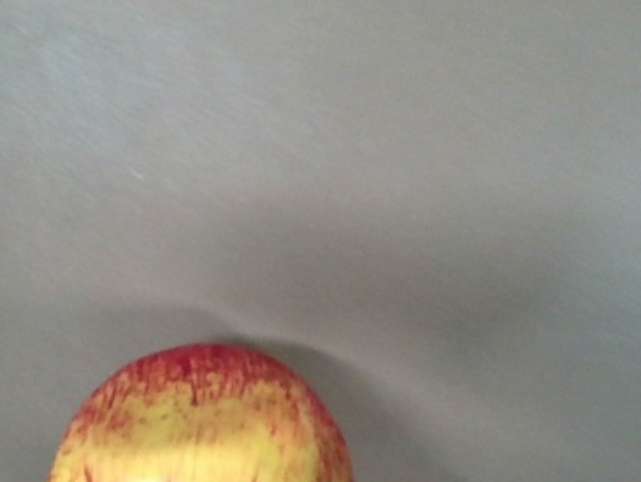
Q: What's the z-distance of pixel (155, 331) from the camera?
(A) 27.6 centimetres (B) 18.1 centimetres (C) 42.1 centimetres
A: (B)
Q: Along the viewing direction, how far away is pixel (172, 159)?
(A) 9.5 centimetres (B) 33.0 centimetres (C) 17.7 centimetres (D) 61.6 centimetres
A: (C)
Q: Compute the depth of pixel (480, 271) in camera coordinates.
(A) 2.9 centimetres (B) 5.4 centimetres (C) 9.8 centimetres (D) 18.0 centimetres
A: (D)
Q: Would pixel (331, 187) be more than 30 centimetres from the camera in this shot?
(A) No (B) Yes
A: (A)
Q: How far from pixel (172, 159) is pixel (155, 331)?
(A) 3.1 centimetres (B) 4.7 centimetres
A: (B)
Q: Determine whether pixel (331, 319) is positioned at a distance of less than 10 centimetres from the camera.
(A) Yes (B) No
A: (B)
